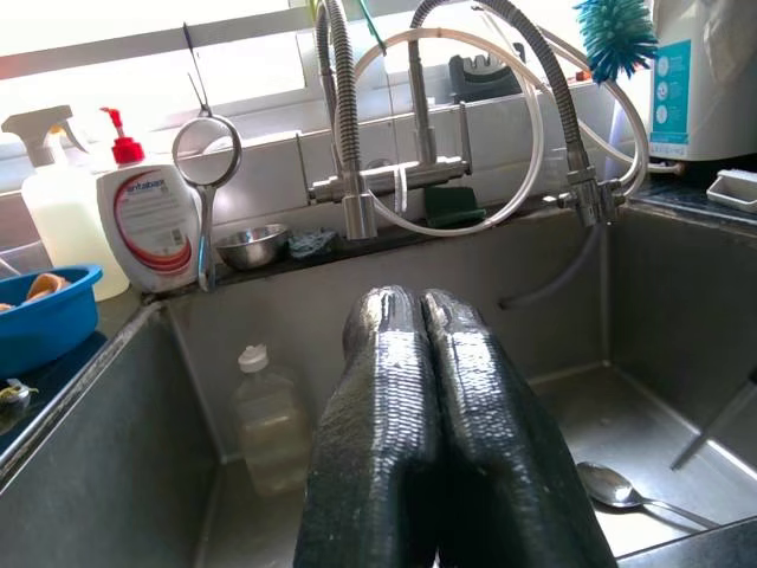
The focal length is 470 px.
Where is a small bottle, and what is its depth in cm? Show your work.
Location: (272, 419)
Edges: (237, 425), (305, 413)
Apparent size = √((305 - 237)² + (425 - 413)²) = 69 px
Real size ≈ 7.3 cm
Distance from the camera = focal length × real size / apparent size = 470 × 7.3 / 69 = 49.7 cm
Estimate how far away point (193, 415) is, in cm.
52.0
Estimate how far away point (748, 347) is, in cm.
40.5
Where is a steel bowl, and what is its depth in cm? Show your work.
Location: (248, 249)
Edges: (220, 256), (287, 239)
Apparent size = √((287 - 220)² + (256 - 239)²) = 69 px
Real size ≈ 7.7 cm
Distance from the camera = focal length × real size / apparent size = 470 × 7.7 / 69 = 52.4 cm
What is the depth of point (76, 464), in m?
0.302
